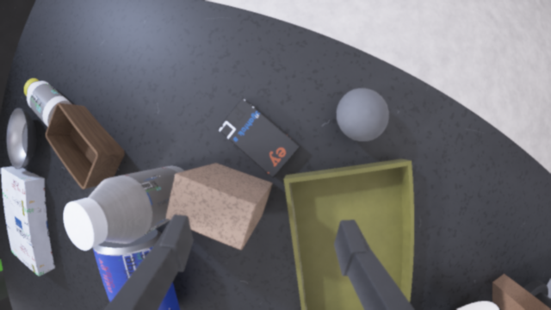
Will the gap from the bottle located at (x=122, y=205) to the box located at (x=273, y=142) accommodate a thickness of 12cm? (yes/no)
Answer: No.
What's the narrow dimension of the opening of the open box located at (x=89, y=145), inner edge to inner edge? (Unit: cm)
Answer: 4
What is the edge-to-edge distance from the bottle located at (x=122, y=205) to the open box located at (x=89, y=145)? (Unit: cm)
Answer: 5
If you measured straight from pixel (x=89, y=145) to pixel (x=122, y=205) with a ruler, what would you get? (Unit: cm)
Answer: 11
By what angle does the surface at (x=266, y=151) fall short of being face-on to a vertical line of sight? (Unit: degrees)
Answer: 0
